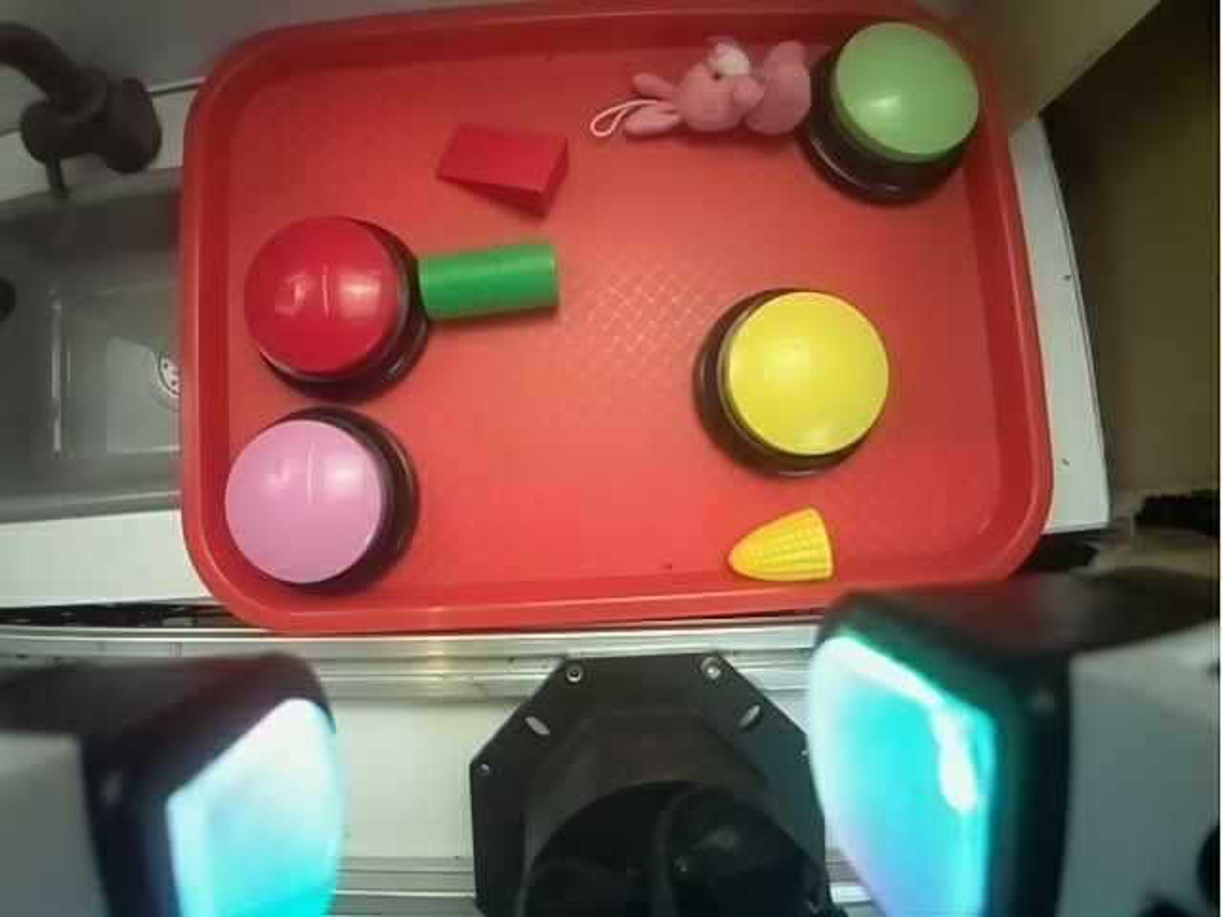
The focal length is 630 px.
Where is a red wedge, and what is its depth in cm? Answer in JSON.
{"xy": [505, 165], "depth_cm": 28.8}
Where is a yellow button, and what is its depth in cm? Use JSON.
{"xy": [797, 375], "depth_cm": 26.6}
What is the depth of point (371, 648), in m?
0.289
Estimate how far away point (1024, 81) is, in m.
0.283
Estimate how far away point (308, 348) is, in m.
0.271
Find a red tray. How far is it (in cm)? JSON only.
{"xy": [611, 553], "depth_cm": 29.6}
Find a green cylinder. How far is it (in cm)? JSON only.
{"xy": [489, 277], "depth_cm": 27.6}
